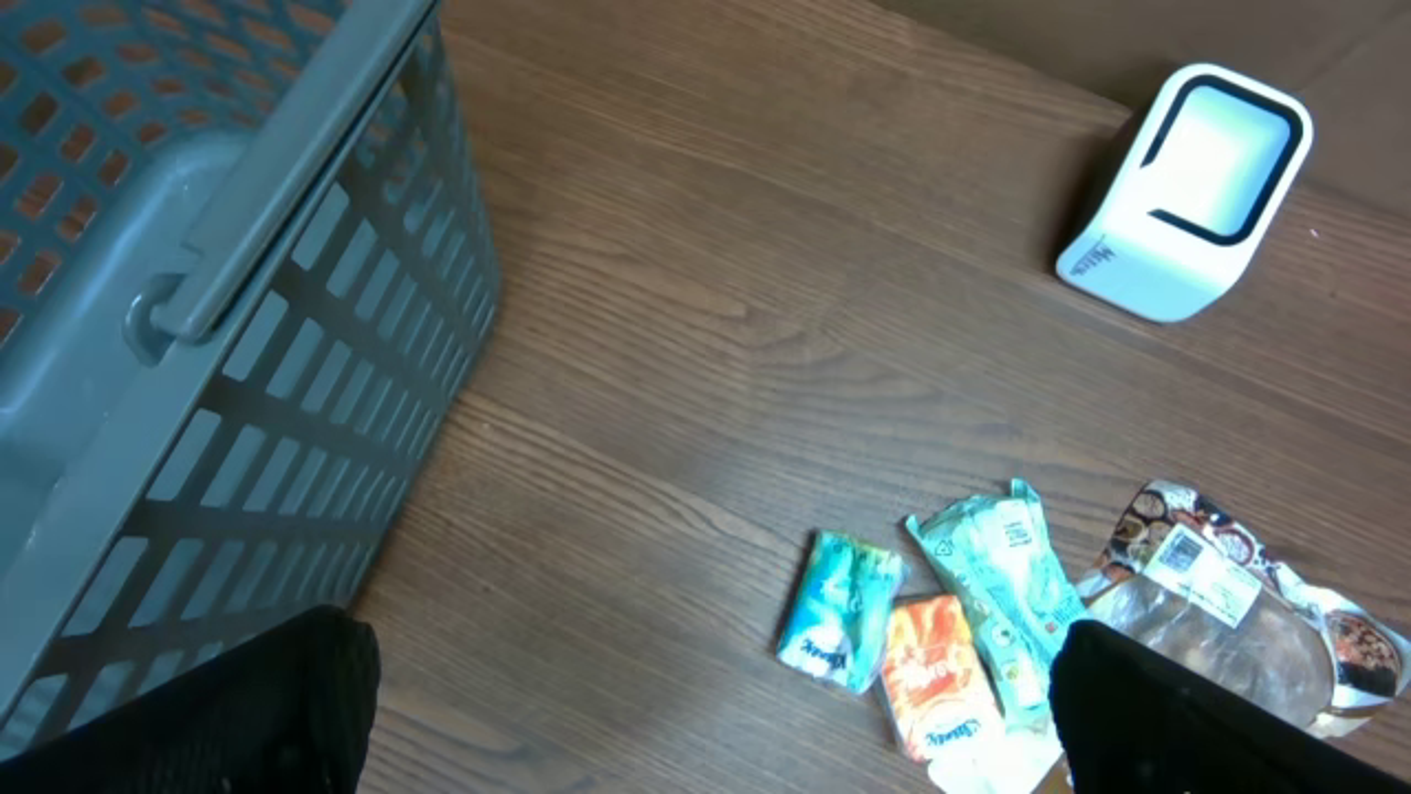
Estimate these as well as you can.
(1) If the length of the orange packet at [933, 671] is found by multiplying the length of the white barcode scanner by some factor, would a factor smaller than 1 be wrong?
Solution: no
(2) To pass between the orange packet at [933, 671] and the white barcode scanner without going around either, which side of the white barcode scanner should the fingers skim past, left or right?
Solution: left
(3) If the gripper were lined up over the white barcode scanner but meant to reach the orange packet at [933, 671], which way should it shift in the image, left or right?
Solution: left
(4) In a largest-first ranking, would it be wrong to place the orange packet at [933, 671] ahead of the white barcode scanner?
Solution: yes
